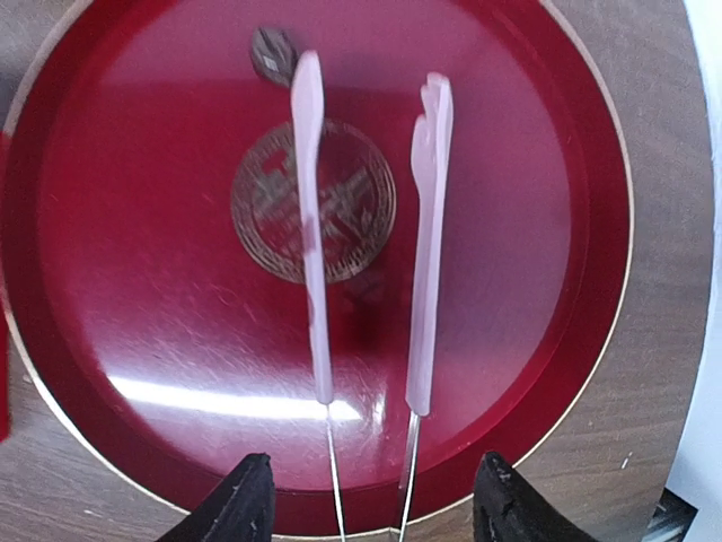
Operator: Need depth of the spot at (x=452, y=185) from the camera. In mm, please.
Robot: 167 millimeters
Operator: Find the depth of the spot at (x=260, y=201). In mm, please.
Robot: 155 millimeters
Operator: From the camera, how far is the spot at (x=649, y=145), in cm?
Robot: 18.6 centimeters
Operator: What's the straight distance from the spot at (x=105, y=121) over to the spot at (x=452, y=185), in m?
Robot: 0.166 meters
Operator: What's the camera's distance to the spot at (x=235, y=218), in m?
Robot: 0.154 meters
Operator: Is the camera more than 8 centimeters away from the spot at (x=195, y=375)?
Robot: Yes
